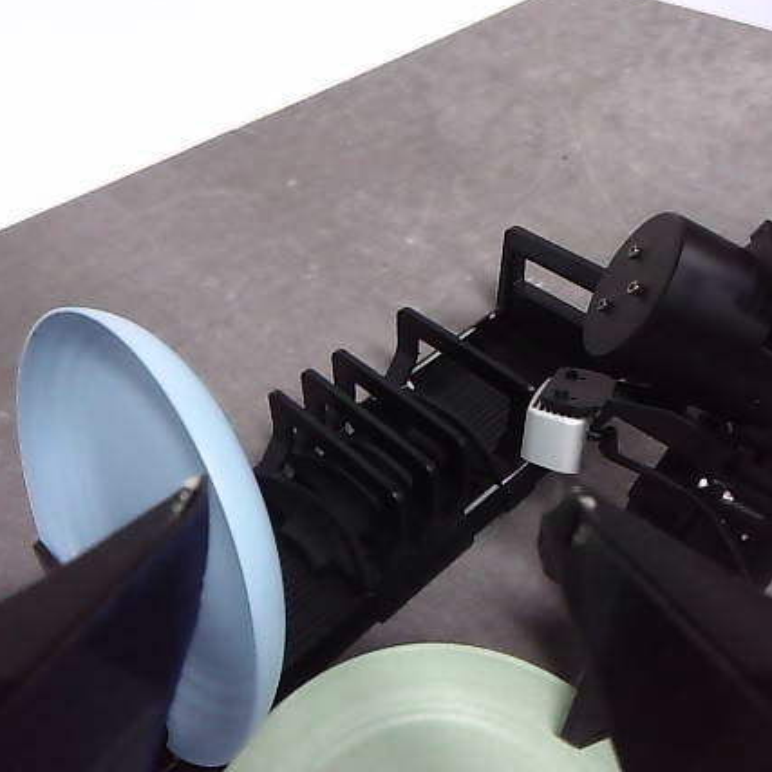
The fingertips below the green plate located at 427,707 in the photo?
no
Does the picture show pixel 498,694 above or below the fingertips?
below
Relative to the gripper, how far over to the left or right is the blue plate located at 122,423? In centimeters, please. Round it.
12 centimeters left
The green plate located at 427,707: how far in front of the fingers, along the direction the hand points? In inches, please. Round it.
7 inches
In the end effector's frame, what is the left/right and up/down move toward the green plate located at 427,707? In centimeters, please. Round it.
2 centimeters right, 23 centimeters down
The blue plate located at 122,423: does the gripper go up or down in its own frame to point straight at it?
down
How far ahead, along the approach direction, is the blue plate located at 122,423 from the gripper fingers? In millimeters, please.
232 millimeters
